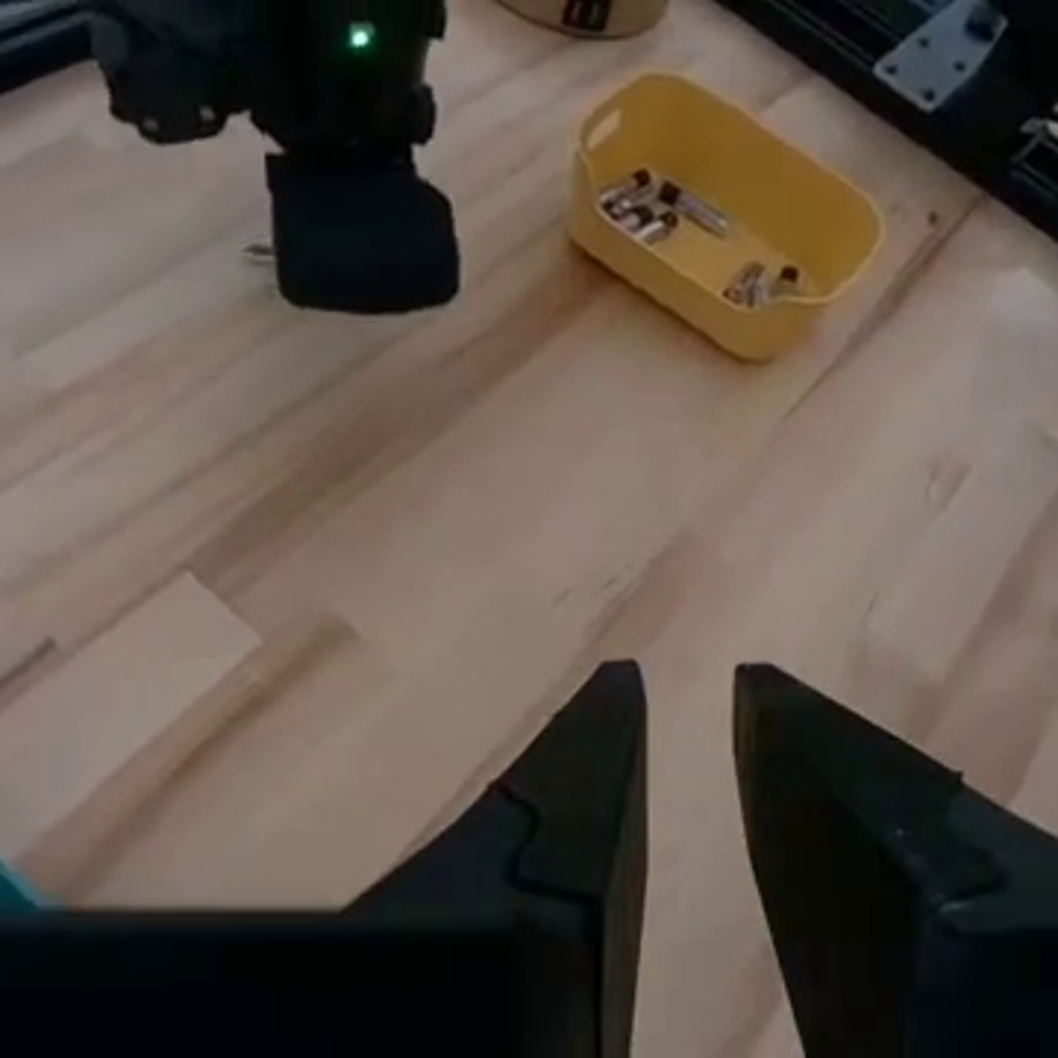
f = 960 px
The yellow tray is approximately 6.4 inches in width.
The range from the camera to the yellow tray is 20.5 inches.
